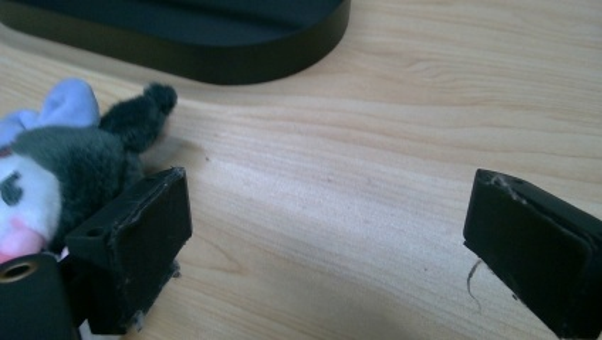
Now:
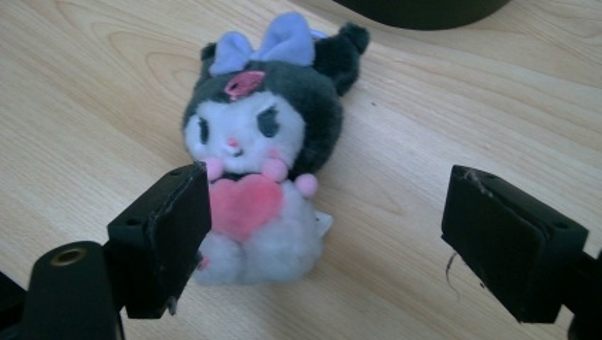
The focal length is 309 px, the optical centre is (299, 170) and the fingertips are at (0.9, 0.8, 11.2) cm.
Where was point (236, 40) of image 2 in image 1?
[22, 116]
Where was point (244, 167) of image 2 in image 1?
out of view
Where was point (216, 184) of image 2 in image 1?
out of view
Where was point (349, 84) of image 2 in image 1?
[153, 139]
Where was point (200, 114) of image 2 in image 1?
out of view
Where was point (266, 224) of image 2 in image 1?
out of view
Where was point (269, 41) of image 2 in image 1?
[46, 109]
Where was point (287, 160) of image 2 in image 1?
[36, 229]
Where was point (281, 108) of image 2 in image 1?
[27, 170]
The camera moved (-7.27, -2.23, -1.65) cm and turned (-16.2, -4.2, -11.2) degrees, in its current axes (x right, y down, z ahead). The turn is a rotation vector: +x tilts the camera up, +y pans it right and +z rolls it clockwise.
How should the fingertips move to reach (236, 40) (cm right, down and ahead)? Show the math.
Match in image 1: (22, 116)
Lens distortion: small
With the camera's turn undone = (22, 116) rotated by (16.2, 4.2, 11.2) degrees = (56, -31)
Parallax in x = 56 - 236 = -180 px
Pixels from centre = 56 - 299 = -243 px
Depth = (focal length * move right - pixels from centre * move ahead) / parallax = (309 * (-7.27) - (-243) * (-1.65)) / (-180) = (-2246.43 - 400.95) / (-180) = -2647.38 / (-180) = 14.7 cm
Right of the camera = (x - centre x) * depth / focal length = (236 - 299) * 14.7 / 309 = -3.0 cm
Down from the camera = (y - centre y) * depth / focal length = (40 - 170) * 14.7 / 309 = -6.2 cm
From the fingertips = (right, down, depth) - fingertips = (-3.0, -6.2, 14.7) - (0.9, 0.8, 11.2) = (-3.9, -7.0, 3.5) cm
Between the fingers? no
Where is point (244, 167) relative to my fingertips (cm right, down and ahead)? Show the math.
Match in image 1: out of view, so can't triangulate
Depth ~ 12.3 cm
Right of the camera = (x - centre x) * depth / focal length = (244 - 299) * 12.3 / 309 = -2.2 cm
Down from the camera = (y - centre y) * depth / focal length = (167 - 170) * 12.3 / 309 = -0.1 cm
From the fingertips = (right, down, depth) - fingertips = (-2.2, -0.1, 12.3) - (0.9, 0.8, 11.2) = (-3.1, -0.9, 1.1) cm
Between the fingers? maybe
